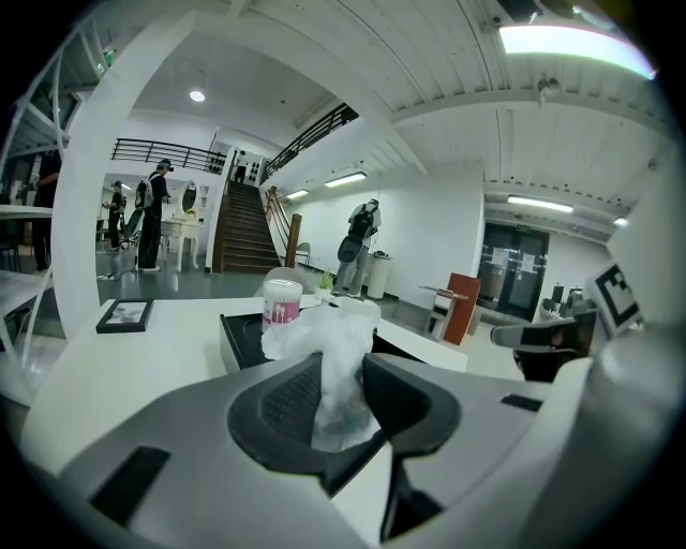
<question>Which is farther out, the box located at x=238, y=335 or point x=261, y=141?</question>
<answer>point x=261, y=141</answer>
<question>depth from camera for point x=428, y=296</question>
<answer>2.48 m</answer>
<question>Farther one, point x=334, y=190 or point x=376, y=144?</question>
<answer>point x=334, y=190</answer>
